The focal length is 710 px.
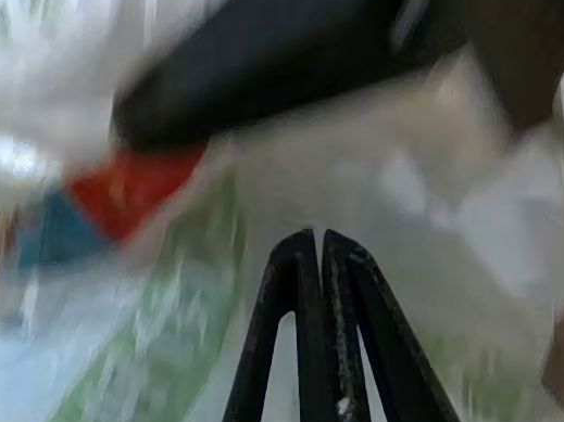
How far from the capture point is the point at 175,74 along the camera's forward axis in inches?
6.81

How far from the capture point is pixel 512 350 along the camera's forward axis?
0.23 metres

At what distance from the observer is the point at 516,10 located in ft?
0.45

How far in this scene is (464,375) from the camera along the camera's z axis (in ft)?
0.71

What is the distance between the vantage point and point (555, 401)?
1125 mm

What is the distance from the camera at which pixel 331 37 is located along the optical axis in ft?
0.51

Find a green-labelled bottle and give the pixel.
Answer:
(137, 371)

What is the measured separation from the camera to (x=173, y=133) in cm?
17.7

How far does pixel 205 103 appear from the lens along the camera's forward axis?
169mm
